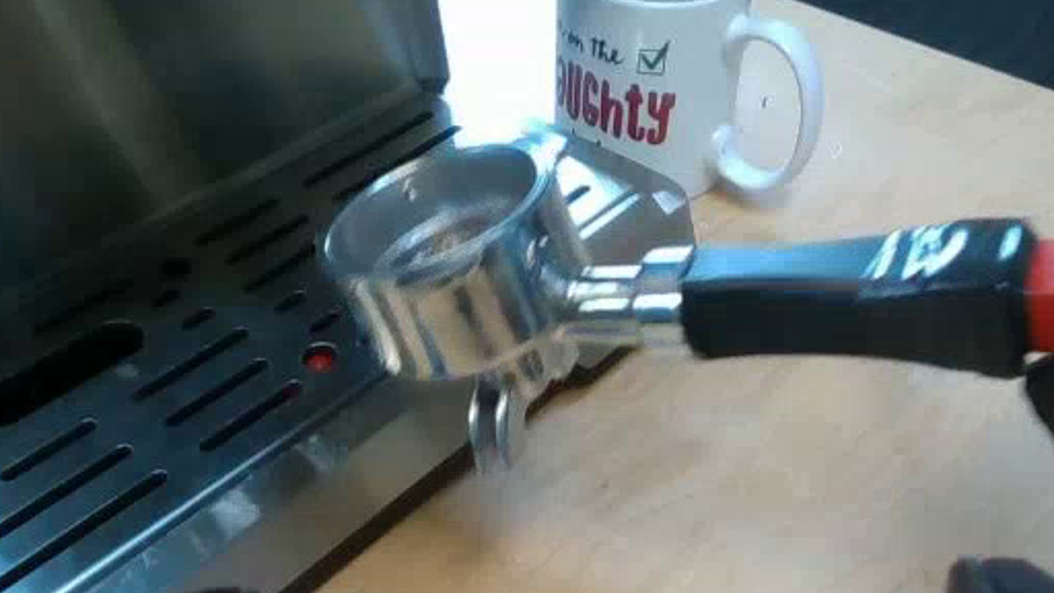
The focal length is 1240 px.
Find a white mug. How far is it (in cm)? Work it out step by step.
Pixel: (655, 25)
Edges: (556, 57), (814, 57)
Span in pixels = 814 - 556 = 258 px
Physical span ~ 10.7 cm
Distance = focal length * physical span / span in pixels = 1240 * 10.7 / 258 = 51.4 cm
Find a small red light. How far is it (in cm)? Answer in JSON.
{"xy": [322, 355], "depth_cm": 38.9}
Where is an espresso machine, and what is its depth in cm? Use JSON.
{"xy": [165, 58], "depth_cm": 40.6}
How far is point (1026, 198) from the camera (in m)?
0.567
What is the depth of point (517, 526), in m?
0.412
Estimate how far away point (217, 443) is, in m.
0.361
